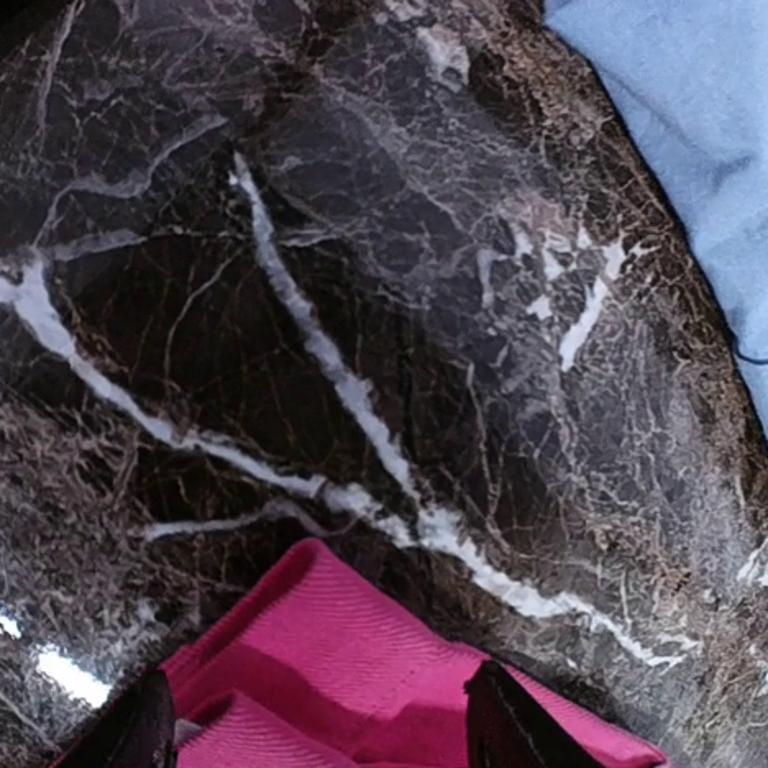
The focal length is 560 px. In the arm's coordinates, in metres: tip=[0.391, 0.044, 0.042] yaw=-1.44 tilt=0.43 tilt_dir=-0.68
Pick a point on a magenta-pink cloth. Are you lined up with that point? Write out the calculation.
Magenta-pink cloth: pixel (317, 685)
Spot straight below the gripper: (301, 657)
Offset right in the picture: about 0.004 m
Offset up in the picture: about -0.008 m
Picture right, in the arm's axes = (cos(yaw), sin(yaw)) = (cos(-1.44), sin(-1.44)) = (0.130, -0.991)
Picture up, in the arm's axes = (-sin(yaw), cos(yaw)) = (0.991, 0.130)
Move = offset right * picture right + offset up * picture up = 0.004 * (0.130, -0.991) + (-0.008) * (0.991, 0.130) = (-0.007, -0.005) m
Goal = tip + move = (0.391, 0.044) + (-0.007, -0.005) = (0.384, 0.039) m
Length of the move = sqrt((-0.007)^2 + (-0.005)^2) = 0.009 m
Lined up (within 0.02 m)? 0.009 < 0.02, so yes
